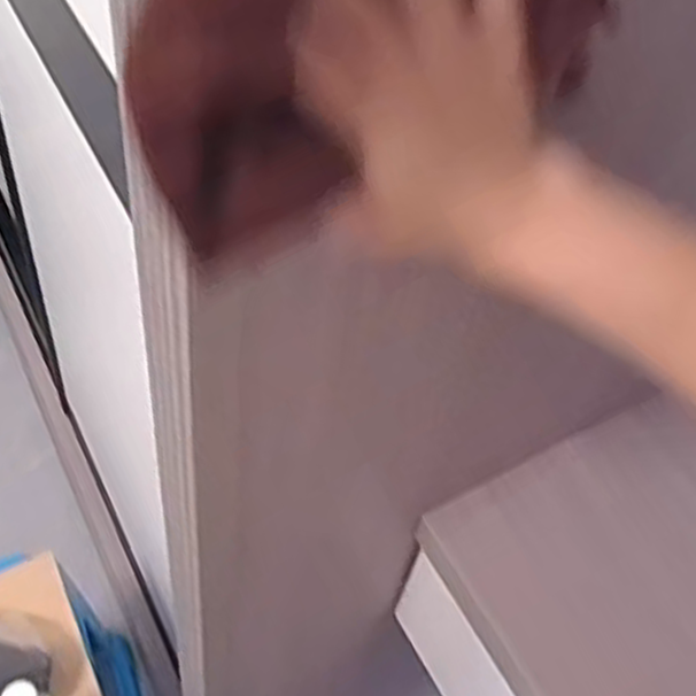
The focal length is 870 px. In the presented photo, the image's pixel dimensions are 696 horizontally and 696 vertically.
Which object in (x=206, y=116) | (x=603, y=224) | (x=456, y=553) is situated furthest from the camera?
(x=456, y=553)

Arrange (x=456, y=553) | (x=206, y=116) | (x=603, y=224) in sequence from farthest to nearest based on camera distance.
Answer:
1. (x=456, y=553)
2. (x=603, y=224)
3. (x=206, y=116)

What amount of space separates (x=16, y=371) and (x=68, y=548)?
1.053 feet

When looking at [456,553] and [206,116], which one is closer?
[206,116]

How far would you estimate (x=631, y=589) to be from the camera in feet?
2.207

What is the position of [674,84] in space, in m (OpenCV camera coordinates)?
(0.142, -0.115, 0.369)

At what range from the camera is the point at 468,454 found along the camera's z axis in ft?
2.271

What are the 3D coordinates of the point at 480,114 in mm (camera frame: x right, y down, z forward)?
(43, -76, 275)

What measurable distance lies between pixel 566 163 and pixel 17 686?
0.633 meters

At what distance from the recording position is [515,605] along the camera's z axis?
640 mm

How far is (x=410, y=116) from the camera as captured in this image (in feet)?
0.865

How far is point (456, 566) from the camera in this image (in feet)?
2.156

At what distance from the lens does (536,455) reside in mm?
720

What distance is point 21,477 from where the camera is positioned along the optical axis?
1565mm

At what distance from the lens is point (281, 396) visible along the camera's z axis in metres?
0.418

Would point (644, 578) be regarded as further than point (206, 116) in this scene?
Yes

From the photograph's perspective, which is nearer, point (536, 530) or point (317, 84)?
point (317, 84)

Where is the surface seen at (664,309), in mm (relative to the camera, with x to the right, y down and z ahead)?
(116, -15, 323)

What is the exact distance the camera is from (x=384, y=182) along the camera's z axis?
272 millimetres

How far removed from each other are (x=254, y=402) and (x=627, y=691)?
1.234 feet

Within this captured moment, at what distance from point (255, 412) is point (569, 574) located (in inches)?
13.94

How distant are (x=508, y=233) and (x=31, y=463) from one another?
1.425 metres

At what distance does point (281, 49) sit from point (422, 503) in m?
0.532
